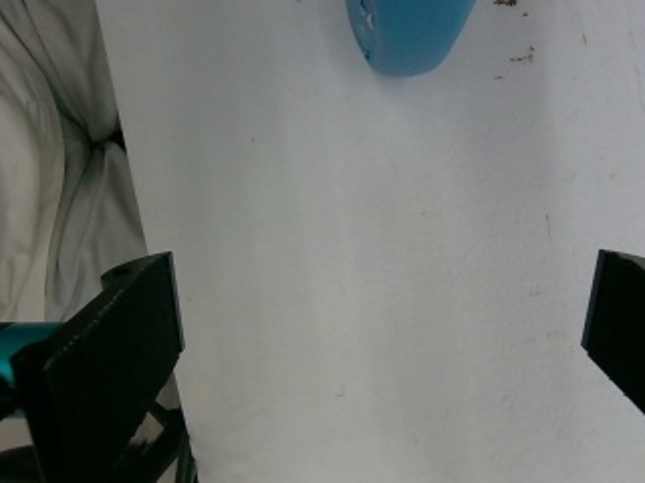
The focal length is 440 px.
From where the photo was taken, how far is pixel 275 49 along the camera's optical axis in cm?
26.2

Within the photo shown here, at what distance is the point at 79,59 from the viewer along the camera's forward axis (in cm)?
40.6

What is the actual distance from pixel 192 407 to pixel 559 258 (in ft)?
0.79

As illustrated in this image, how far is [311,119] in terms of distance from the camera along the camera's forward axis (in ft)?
0.86

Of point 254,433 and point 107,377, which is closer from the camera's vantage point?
point 107,377

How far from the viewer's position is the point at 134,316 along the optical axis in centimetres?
8.3

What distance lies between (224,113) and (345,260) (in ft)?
0.38

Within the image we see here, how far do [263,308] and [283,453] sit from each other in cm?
9.2

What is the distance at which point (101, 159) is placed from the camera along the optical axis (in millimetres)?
441

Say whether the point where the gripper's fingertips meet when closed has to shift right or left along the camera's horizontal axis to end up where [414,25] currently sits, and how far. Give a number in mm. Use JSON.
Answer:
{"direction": "right", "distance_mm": 25}

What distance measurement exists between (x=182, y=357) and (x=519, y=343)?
0.672 ft

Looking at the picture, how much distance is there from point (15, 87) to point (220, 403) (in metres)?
0.32

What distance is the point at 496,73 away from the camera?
249 mm

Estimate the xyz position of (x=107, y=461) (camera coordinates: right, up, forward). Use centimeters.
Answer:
(-3.5, -3.6, 7.2)

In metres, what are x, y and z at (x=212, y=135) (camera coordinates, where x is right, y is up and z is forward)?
(-0.067, 0.064, 0.268)

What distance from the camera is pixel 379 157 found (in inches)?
10.17

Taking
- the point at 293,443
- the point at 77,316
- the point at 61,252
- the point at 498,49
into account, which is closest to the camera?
the point at 77,316

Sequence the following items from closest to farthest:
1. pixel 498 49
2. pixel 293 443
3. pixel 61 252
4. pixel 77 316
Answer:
pixel 77 316 < pixel 498 49 < pixel 293 443 < pixel 61 252

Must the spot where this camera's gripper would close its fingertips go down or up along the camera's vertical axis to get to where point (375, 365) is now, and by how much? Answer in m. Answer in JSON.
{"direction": "down", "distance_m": 0.068}

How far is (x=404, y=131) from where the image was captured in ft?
0.84

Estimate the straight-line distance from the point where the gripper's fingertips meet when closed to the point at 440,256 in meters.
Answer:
0.16

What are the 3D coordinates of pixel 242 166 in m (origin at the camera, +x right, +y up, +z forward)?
(-0.048, 0.046, 0.267)

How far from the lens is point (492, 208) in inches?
9.95

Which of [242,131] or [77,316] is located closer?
[77,316]

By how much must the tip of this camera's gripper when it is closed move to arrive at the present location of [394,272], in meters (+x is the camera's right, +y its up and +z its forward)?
(0.031, -0.012, 0.148)

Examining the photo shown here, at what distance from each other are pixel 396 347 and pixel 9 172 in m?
0.34

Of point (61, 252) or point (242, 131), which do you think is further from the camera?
point (61, 252)
